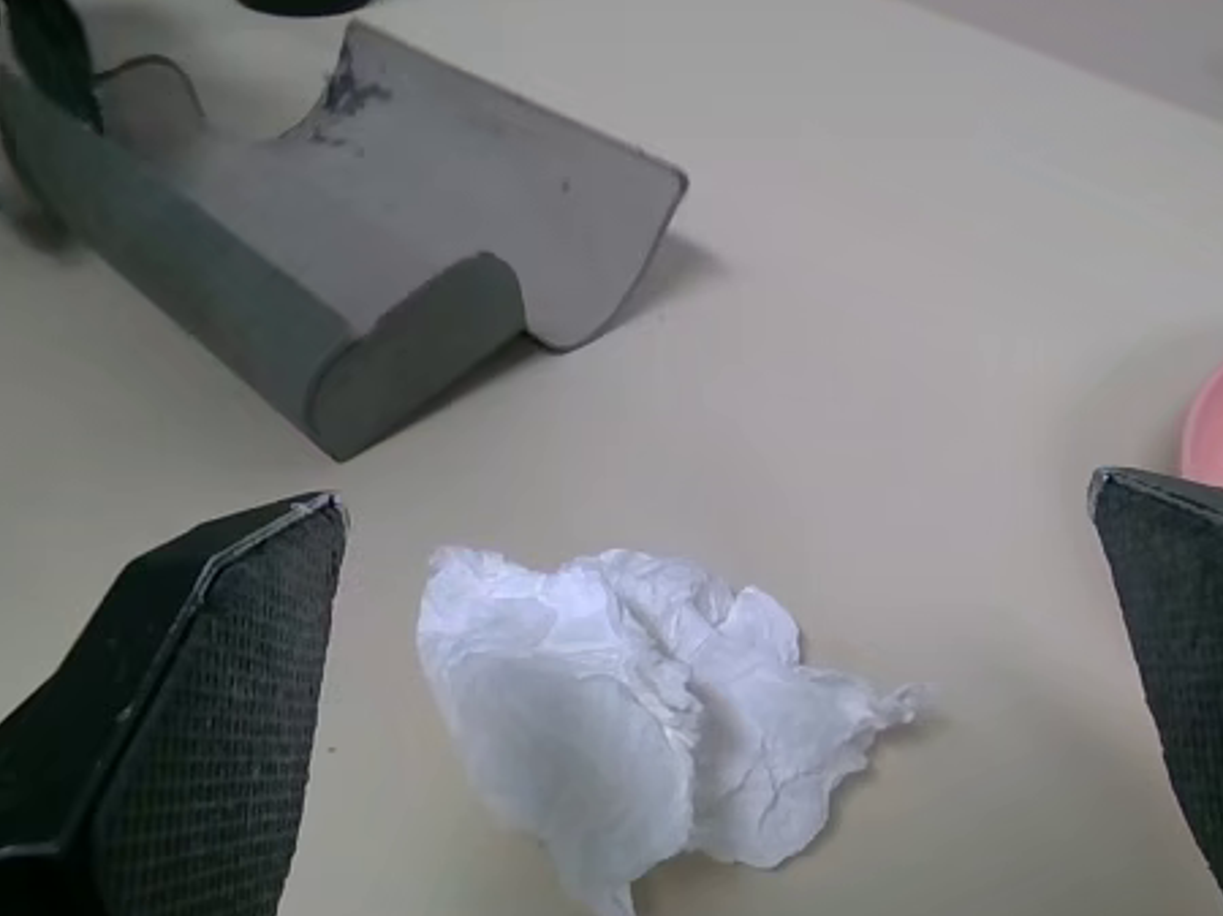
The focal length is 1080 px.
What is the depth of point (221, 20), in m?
0.439
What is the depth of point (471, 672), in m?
0.162
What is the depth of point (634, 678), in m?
0.160
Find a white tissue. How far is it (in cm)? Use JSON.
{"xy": [634, 708], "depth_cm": 15.5}
